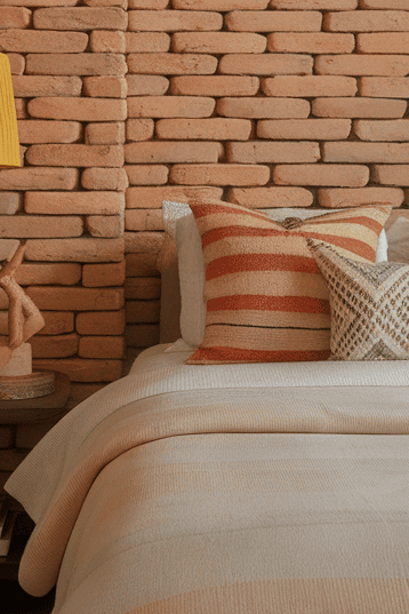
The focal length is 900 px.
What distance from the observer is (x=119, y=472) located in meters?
1.59

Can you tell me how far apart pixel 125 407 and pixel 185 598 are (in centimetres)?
79

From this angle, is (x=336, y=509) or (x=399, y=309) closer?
(x=336, y=509)

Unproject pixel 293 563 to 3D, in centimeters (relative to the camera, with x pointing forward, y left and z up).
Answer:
(119, -11, -31)

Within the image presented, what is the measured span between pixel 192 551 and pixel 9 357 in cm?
142

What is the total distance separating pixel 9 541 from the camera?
2506 millimetres

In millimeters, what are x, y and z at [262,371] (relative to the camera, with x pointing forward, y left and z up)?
(2153, -133, -143)

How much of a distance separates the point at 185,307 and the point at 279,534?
4.46 feet

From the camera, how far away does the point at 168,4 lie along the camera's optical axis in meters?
2.92

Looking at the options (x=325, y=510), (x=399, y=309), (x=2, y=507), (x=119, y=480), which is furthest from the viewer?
(x=2, y=507)

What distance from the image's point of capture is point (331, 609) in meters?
1.14

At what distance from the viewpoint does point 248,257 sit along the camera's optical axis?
2.37 meters

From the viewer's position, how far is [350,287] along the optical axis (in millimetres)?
2219

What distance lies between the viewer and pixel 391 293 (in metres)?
2.20

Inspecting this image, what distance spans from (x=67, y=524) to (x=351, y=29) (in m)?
1.94

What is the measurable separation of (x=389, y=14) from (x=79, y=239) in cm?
129

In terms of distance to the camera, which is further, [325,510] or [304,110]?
[304,110]

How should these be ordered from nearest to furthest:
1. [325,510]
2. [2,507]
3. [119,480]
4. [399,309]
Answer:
[325,510], [119,480], [399,309], [2,507]

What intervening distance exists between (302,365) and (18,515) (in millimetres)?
1040

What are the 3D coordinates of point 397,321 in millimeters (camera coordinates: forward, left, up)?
(2182, -454, -30)

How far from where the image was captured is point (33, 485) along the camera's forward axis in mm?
2292

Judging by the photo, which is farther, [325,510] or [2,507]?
[2,507]

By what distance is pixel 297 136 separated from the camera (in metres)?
3.00
